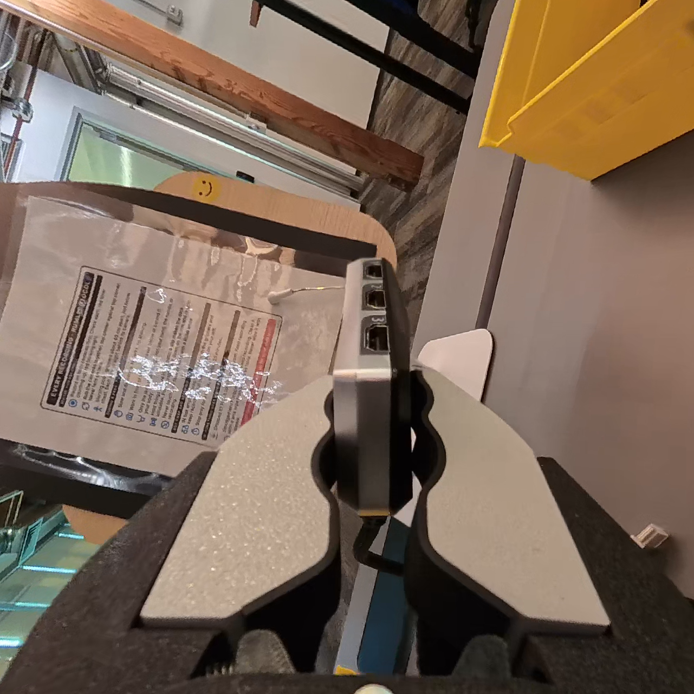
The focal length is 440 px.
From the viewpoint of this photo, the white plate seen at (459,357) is 482 millimeters away.
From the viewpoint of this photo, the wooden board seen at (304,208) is 421 millimeters away.
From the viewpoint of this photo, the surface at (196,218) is 419 millimeters away.
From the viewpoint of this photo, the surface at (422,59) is 3935 millimeters away.
